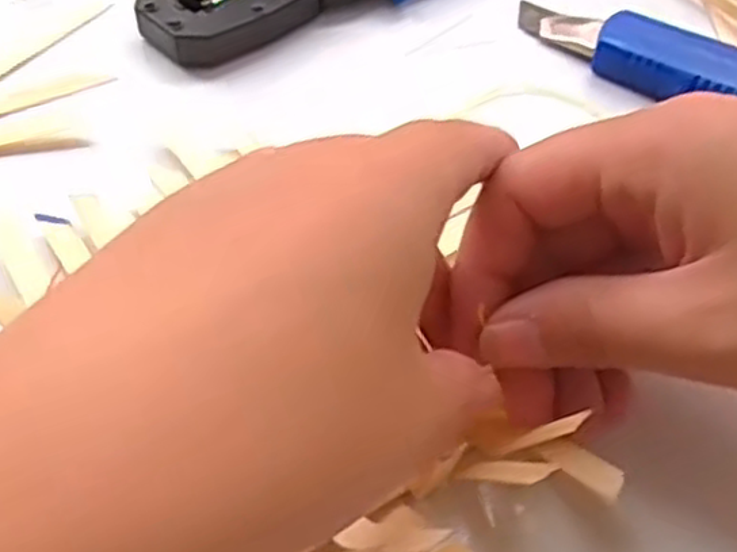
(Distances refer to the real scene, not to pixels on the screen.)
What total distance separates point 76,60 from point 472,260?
7.79 inches

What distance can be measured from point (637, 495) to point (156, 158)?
0.181 meters

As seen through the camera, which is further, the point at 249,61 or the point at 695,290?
the point at 249,61

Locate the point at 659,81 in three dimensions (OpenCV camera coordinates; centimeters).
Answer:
(10.3, -6.9, 32.0)

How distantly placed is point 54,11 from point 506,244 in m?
0.233

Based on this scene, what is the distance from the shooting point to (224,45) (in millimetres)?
329

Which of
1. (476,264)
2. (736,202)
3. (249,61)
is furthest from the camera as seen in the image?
(249,61)

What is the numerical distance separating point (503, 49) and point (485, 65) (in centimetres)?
1.2

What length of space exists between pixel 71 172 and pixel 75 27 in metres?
0.085

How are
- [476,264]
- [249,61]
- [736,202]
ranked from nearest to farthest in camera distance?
[736,202]
[476,264]
[249,61]

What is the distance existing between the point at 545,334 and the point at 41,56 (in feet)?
0.753

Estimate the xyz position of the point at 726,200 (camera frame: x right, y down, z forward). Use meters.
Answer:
(0.073, -0.016, 0.186)

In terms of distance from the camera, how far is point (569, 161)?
0.204m

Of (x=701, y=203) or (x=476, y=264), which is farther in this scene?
(x=476, y=264)

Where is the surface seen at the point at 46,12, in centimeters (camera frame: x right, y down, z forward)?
(-13.0, -10.7, 35.3)

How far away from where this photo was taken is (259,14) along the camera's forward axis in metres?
0.332

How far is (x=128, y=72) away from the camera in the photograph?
1.094ft

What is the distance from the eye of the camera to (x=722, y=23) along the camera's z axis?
35.7cm

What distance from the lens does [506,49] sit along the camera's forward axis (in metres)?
0.345

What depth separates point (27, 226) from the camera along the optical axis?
271mm

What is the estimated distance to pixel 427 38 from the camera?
34.9cm

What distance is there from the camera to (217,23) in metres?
0.327
